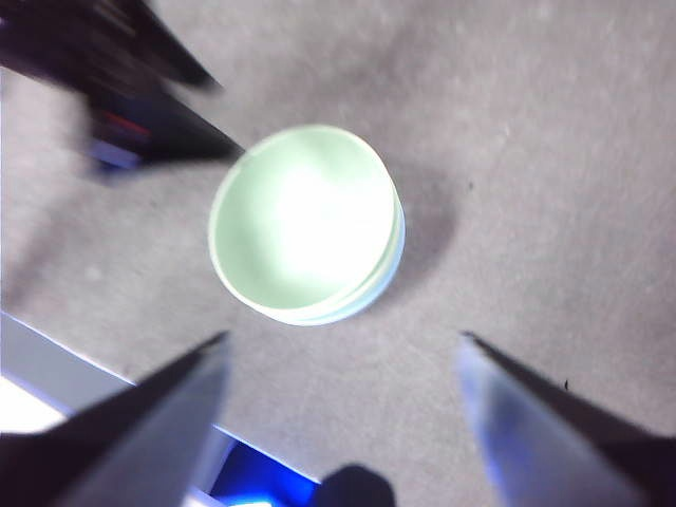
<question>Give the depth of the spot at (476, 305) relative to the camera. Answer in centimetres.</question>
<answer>about 35.8 centimetres</answer>
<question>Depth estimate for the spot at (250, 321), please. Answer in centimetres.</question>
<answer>about 39.9 centimetres</answer>
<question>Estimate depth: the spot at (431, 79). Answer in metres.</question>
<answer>about 0.437 metres</answer>
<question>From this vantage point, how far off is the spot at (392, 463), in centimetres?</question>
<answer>about 33.6 centimetres</answer>
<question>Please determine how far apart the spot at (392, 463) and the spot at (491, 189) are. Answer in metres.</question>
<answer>about 0.222 metres</answer>
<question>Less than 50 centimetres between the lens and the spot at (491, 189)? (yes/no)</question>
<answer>yes</answer>
